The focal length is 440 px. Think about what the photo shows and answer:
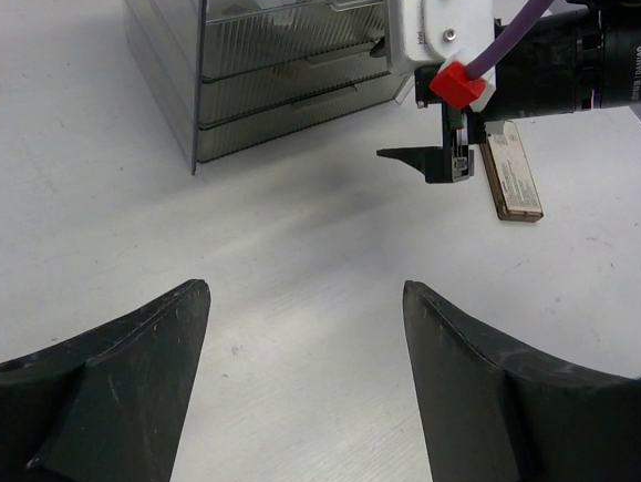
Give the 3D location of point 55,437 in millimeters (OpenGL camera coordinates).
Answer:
(-41, -30, -66)

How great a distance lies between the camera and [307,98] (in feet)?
1.229

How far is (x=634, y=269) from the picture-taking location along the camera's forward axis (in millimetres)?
492

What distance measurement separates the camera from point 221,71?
284mm

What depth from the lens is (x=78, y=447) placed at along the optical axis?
0.072 m

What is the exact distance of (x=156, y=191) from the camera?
36.7 cm

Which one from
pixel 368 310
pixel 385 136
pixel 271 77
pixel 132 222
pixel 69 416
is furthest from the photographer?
pixel 385 136

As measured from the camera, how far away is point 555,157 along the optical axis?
531 mm

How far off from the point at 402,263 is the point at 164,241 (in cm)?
21.2

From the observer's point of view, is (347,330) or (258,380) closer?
(258,380)

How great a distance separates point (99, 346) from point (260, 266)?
0.279 metres

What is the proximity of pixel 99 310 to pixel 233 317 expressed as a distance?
98 millimetres

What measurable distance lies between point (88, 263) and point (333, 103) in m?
0.255

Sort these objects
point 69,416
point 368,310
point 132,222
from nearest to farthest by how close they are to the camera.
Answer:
1. point 69,416
2. point 132,222
3. point 368,310

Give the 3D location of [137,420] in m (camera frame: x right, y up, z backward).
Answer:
(-0.040, -0.039, -0.095)

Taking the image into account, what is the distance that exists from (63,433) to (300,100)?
1.116 ft

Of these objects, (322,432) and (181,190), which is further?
(181,190)

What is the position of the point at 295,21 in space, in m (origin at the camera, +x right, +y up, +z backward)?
(-0.017, 0.143, -0.283)

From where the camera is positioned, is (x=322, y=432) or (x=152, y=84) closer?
(x=322, y=432)

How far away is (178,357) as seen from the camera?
0.120m

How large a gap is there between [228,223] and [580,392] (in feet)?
1.132

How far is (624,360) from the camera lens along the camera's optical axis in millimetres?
437

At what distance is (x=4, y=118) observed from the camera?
35.4cm
